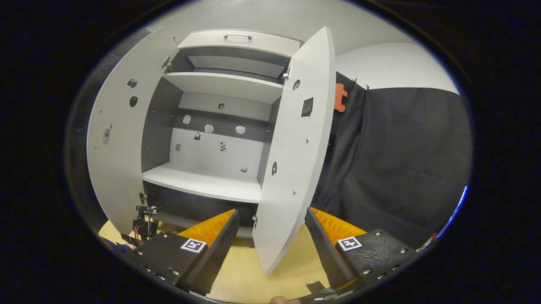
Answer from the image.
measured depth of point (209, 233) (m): 0.088
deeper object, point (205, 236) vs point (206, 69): point (206, 69)
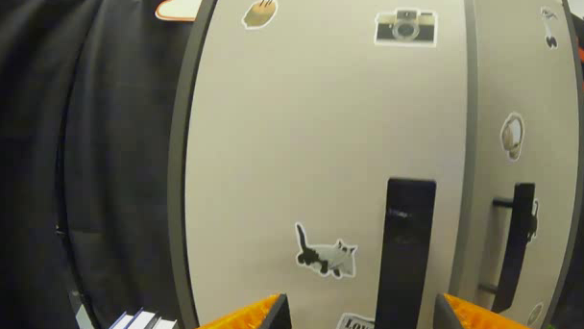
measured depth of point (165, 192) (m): 0.663
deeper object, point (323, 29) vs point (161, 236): point (161, 236)
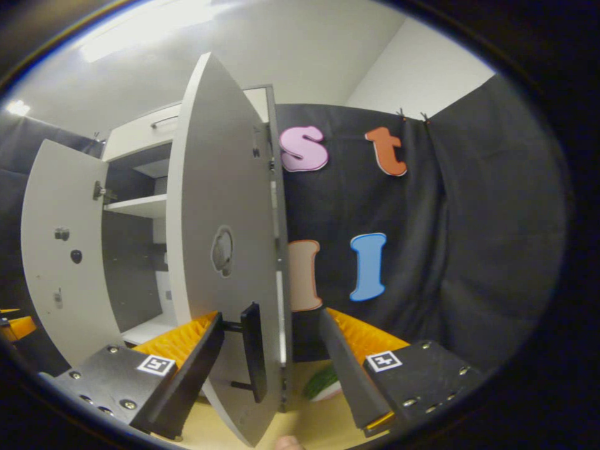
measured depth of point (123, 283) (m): 0.388
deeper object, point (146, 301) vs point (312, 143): point (312, 143)
